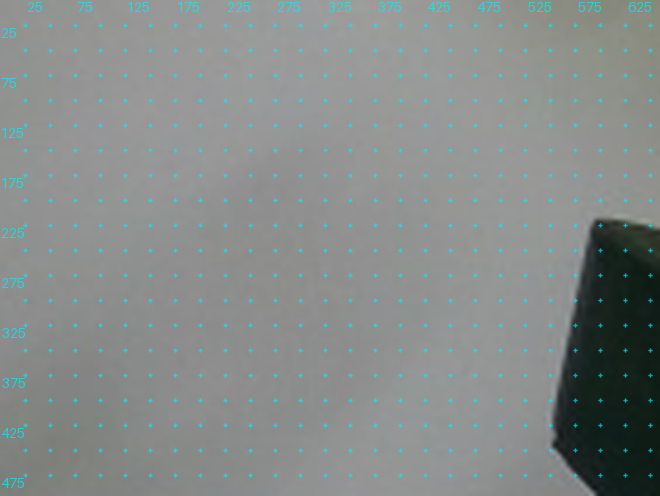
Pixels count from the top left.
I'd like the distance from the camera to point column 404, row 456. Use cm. 15.9 cm.
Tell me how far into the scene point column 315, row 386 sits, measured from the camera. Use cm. 15.9 cm.
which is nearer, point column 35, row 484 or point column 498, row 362 Point column 35, row 484.
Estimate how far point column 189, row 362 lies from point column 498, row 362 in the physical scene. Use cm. 4.9 cm.
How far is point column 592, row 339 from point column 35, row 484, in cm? 7.9 cm.
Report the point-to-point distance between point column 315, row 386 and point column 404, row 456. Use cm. 1.7 cm.
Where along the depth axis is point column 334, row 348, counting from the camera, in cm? 16.2 cm.
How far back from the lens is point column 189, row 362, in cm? 15.4 cm.
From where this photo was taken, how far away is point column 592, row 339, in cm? 11.0 cm.
